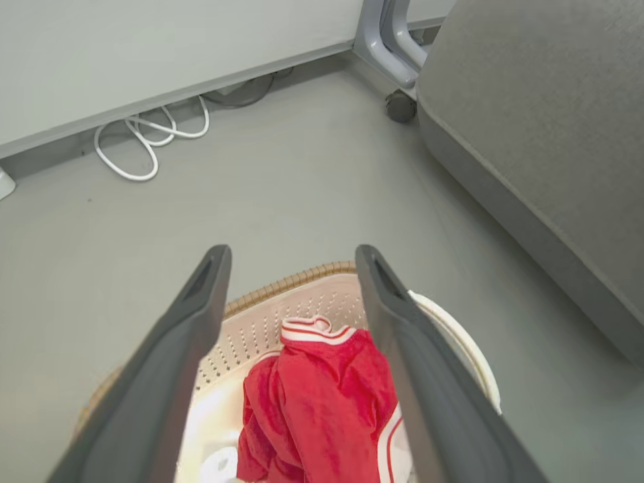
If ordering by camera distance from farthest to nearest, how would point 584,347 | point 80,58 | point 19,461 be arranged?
1. point 584,347
2. point 80,58
3. point 19,461

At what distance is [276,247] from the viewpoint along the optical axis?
0.48 meters

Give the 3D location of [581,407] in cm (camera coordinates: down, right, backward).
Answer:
(20.9, 32.6, -42.4)

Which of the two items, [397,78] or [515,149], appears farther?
[397,78]

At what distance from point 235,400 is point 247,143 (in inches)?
16.09

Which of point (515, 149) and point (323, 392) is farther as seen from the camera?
point (515, 149)

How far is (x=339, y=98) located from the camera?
0.67 m

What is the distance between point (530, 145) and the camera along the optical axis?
384 millimetres

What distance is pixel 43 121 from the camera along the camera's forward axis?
41.7 cm

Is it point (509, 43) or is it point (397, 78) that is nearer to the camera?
point (509, 43)

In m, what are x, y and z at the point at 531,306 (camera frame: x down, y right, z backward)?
(0.092, 0.299, -0.487)

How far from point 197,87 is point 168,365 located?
0.56m

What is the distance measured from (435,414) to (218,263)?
0.217 feet

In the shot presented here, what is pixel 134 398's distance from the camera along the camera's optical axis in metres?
0.06

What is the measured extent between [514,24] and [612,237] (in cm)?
24.8

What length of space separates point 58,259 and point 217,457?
33.2 cm

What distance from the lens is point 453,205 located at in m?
0.56

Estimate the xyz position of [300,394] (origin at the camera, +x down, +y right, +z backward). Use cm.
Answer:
(13.2, -1.9, -28.7)

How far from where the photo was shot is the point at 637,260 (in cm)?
33.7

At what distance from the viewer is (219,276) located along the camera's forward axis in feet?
0.30

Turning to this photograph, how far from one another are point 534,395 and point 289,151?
0.50m

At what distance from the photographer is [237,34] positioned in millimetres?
489

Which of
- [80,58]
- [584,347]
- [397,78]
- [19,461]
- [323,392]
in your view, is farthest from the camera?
[397,78]
